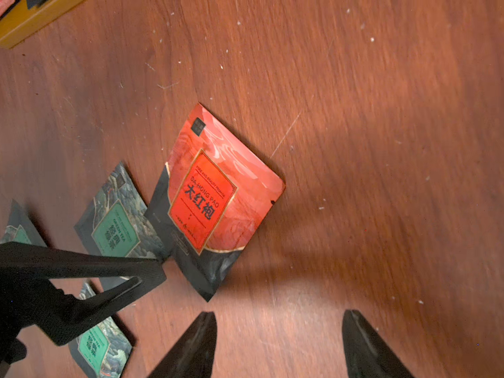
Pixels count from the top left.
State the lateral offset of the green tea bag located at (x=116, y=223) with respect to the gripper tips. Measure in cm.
left 12.9 cm

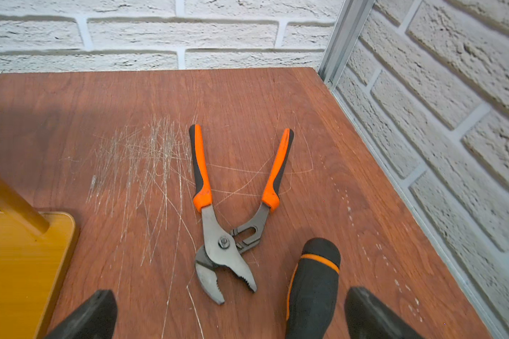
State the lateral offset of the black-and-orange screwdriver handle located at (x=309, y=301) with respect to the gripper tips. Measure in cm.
right 5.7 cm

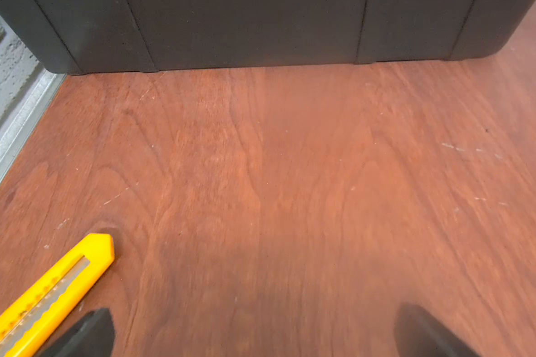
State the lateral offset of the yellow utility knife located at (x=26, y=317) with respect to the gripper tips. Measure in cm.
left 12.7 cm

